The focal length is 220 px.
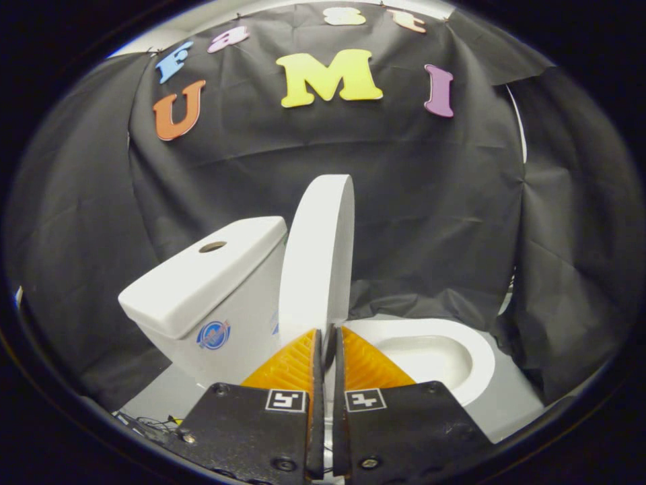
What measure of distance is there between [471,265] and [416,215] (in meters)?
0.428

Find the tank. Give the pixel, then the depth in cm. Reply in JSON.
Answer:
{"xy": [210, 270], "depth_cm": 24.1}

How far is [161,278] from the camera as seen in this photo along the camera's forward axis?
0.731 feet

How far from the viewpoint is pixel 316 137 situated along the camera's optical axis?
77.8cm

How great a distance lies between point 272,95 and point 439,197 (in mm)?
882

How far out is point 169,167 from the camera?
82.9 cm

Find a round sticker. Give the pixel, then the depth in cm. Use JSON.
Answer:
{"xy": [212, 335], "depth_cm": 21.1}

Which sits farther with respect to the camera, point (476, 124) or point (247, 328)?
point (476, 124)

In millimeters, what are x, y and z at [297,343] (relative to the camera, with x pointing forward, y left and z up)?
(117, 16, -70)

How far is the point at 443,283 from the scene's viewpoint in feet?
3.285

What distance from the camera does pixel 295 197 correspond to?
0.909 meters

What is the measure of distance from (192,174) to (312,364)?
1080 mm

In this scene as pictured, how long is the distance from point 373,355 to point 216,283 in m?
0.202

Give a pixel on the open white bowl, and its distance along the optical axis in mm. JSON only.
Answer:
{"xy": [466, 350], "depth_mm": 390}

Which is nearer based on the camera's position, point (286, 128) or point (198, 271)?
point (198, 271)

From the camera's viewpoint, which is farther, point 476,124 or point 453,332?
point 476,124

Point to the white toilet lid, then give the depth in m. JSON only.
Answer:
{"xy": [317, 262], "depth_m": 0.143}

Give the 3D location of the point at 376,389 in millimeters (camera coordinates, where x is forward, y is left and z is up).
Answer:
(66, -21, -68)

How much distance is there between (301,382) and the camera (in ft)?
0.263

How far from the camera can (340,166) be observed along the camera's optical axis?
0.830m

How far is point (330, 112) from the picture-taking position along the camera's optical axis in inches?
28.29
